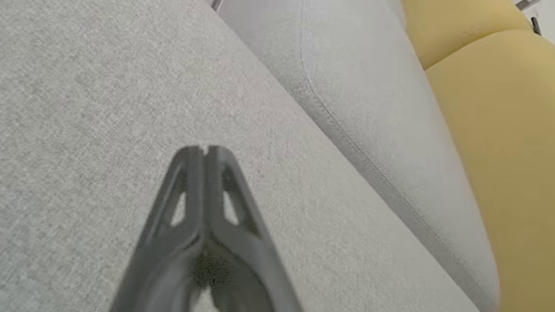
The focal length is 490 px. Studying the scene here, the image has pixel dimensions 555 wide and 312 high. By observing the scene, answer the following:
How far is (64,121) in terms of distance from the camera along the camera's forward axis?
17.9 cm

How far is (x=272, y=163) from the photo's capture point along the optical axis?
0.301 metres

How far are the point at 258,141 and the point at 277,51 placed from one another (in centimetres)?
40.2

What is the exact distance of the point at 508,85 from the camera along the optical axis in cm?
137.4

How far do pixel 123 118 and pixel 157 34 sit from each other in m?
0.081

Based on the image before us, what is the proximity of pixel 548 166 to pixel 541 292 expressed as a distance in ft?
1.002

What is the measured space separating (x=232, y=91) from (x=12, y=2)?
15.0cm

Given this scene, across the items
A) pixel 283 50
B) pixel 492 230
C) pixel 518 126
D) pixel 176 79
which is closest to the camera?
pixel 176 79

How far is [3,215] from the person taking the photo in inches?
5.56

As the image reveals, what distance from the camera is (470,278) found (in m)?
0.779

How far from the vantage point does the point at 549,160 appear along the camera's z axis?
109.0 centimetres

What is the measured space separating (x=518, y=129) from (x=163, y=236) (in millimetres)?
1276

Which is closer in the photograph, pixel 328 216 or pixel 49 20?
pixel 49 20

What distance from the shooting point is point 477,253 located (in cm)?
81.4

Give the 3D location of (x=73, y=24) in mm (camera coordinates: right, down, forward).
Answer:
(-93, -60, 211)

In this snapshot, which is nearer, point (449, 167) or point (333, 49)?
point (333, 49)

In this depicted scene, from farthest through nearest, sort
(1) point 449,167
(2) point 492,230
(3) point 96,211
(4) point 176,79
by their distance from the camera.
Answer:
1. (2) point 492,230
2. (1) point 449,167
3. (4) point 176,79
4. (3) point 96,211

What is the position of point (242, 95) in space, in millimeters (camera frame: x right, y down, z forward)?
(-23, -40, 321)

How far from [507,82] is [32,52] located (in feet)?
4.597

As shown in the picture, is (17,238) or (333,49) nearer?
(17,238)

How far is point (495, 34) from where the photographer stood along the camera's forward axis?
1.632 meters

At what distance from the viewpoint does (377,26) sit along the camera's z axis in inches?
40.61

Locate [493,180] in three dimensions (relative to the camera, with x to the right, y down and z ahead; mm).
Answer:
(456, 50, 1137)
